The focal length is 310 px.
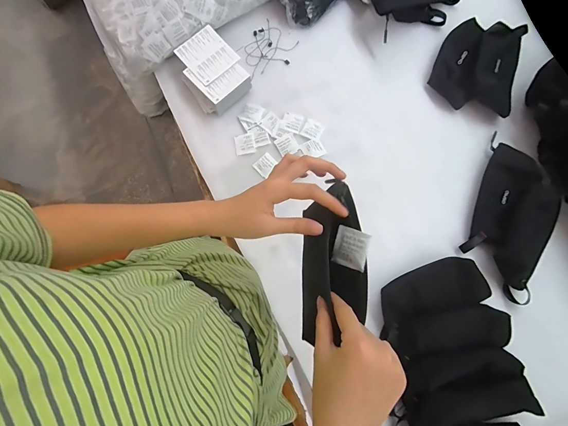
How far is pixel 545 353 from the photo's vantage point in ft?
1.73

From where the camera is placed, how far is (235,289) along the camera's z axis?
406 millimetres

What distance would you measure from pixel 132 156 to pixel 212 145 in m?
1.07

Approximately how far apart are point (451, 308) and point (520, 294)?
0.437 feet

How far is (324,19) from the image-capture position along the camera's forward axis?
0.66 meters

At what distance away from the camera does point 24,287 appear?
7.51 inches

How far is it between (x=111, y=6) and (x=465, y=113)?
29.04 inches

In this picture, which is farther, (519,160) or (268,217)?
(519,160)

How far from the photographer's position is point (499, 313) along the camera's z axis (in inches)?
20.11

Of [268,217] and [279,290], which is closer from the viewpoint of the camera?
[268,217]

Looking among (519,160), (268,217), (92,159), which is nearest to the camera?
(268,217)

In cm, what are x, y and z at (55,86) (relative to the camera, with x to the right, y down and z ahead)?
(-119.6, -66.2, 160.2)

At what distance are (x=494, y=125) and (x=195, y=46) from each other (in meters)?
0.62

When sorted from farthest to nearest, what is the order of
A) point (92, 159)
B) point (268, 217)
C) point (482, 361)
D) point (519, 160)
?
point (92, 159)
point (519, 160)
point (482, 361)
point (268, 217)

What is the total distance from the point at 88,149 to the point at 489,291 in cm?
169.0

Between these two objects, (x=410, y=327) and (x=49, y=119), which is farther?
(x=49, y=119)

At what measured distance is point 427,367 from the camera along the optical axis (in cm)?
49.5

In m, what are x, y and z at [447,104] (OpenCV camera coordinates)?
(0.334, -0.222, 0.624)

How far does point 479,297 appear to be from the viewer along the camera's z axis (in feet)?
1.74

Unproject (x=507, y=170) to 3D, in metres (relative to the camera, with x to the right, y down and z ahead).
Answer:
(0.421, -0.081, 0.576)

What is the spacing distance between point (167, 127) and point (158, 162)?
174 mm

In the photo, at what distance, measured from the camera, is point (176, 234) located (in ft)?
1.12

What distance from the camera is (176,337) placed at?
252mm
